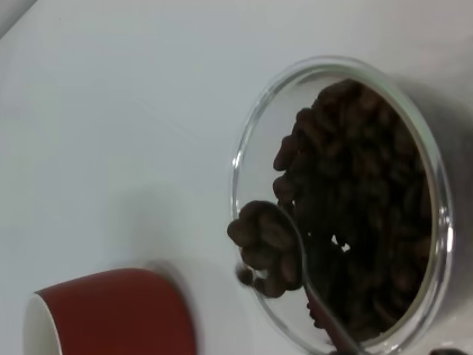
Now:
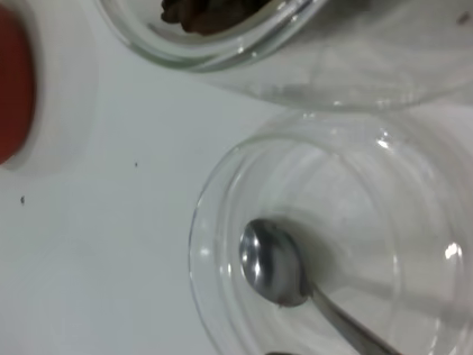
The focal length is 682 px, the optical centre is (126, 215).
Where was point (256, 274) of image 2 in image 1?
out of view
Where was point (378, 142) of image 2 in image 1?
out of view
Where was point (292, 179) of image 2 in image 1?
out of view
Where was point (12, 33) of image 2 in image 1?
[171, 295]
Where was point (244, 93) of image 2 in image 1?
hidden
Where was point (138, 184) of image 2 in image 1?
out of view
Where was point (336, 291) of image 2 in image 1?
out of view
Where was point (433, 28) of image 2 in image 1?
out of view
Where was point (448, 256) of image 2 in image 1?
out of view
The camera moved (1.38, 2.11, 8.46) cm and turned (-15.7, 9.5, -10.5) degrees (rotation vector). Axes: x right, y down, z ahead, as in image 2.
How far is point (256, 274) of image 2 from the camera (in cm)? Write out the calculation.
In image 1: out of view, so can't triangulate
Depth by eye ≈ 21.1 cm
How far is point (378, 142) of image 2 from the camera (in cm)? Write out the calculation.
In image 1: out of view, so can't triangulate
Depth by eye ≈ 18.5 cm
